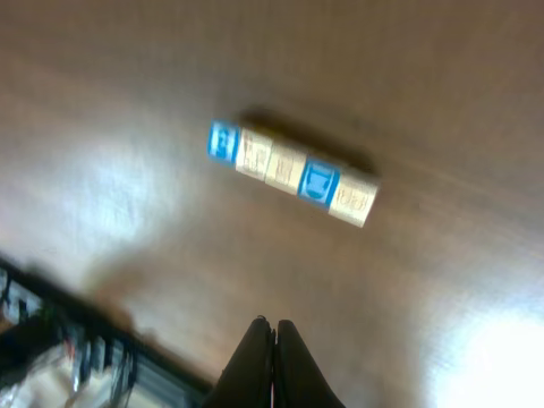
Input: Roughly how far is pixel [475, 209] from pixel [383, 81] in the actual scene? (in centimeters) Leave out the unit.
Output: 12.2
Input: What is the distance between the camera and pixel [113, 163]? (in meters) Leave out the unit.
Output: 0.422
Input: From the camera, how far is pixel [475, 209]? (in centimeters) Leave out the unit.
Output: 28.5
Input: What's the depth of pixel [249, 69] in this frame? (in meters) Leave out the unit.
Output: 0.325
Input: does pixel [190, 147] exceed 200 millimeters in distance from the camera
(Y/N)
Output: Y
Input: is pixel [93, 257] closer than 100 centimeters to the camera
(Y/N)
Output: Y
